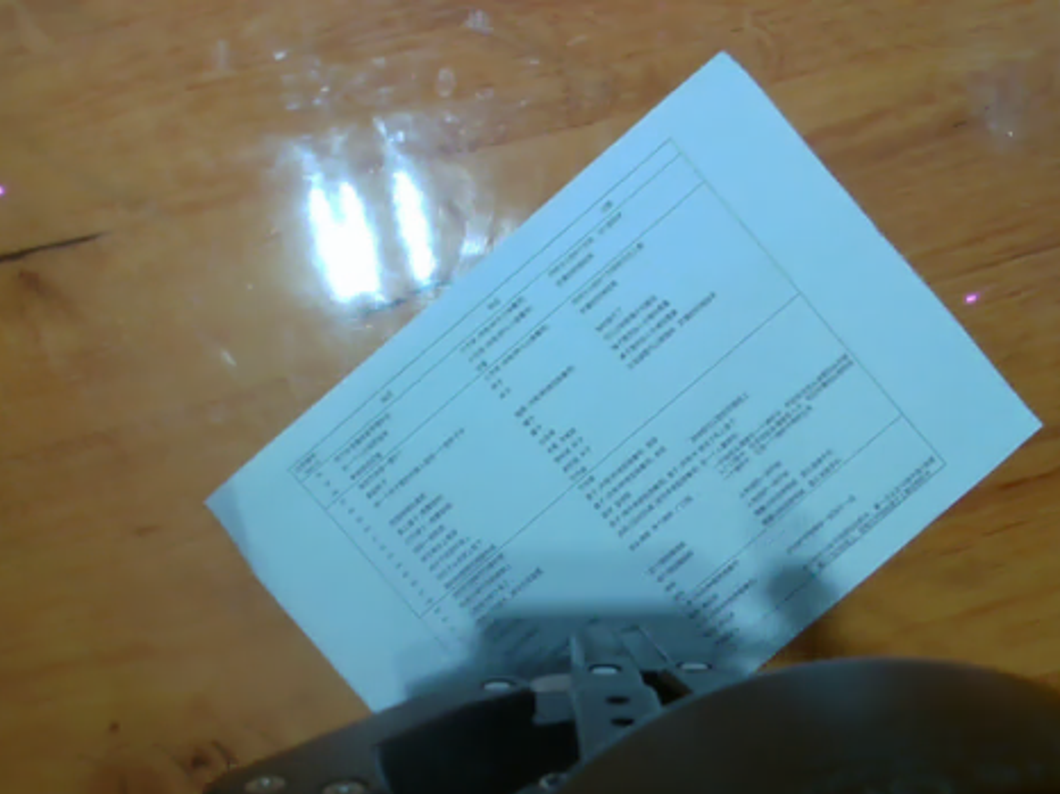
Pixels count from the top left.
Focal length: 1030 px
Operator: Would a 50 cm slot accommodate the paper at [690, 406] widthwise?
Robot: Yes.
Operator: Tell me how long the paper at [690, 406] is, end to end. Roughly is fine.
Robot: 30 cm.
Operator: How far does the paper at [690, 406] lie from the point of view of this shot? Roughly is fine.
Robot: 44 cm.
